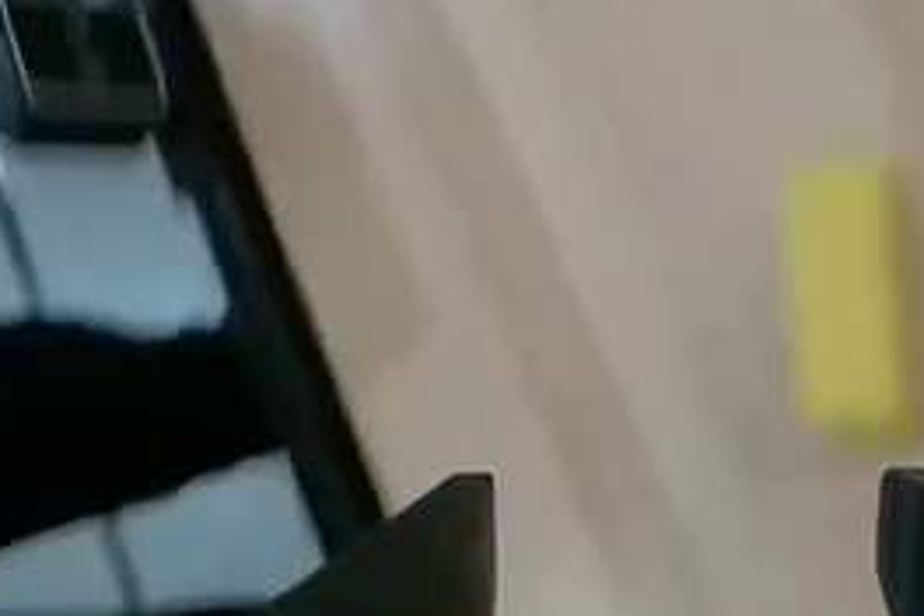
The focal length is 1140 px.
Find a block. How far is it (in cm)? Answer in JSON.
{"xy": [848, 306], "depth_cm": 21.8}
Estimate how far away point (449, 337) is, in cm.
29.2
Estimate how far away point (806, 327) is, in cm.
22.5
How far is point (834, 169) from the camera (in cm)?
21.9
